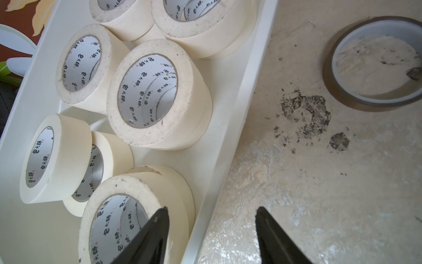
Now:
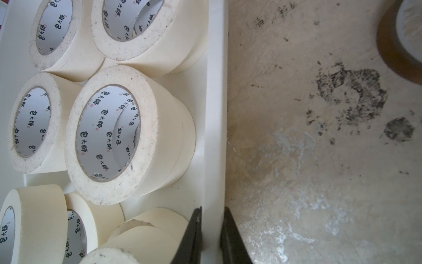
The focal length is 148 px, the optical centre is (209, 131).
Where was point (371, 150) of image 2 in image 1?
[321, 157]
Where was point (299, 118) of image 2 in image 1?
[268, 133]
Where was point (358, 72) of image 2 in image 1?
[310, 98]
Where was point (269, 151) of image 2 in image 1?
[246, 160]
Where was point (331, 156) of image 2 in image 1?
[293, 162]
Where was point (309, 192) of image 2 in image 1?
[277, 192]
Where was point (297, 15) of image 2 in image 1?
[266, 52]
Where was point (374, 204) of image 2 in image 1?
[324, 199]
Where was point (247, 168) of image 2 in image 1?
[230, 174]
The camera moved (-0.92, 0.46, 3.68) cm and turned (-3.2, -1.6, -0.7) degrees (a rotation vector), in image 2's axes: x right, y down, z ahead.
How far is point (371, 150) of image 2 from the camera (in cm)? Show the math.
In image 1: (321, 157)
Lens distortion: small
Without the rotation = (321, 157) rotated by (3.2, 1.6, 0.7) degrees = (326, 150)
Shift in x = 326 - 371 = -45 px
Pixels from centre = 326 - 209 = 117 px
Depth = (focal length * move right - pixels from centre * move ahead) / shift = (148 * (-0.92) - 117 * 3.68) / (-45) = (-136.16 - 430.56) / (-45) = -566.72 / (-45) = 12.6 cm
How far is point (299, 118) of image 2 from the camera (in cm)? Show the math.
In image 1: (268, 133)
Lens distortion: small
Without the rotation = (268, 133) rotated by (3.2, 1.6, 0.7) degrees = (273, 125)
Shift in x = 273 - 299 = -26 px
Pixels from centre = 273 - 209 = 64 px
Depth = (focal length * move right - pixels from centre * move ahead) / shift = (148 * (-0.92) - 64 * 3.68) / (-26) = (-136.16 - 235.52) / (-26) = -371.68 / (-26) = 14.3 cm
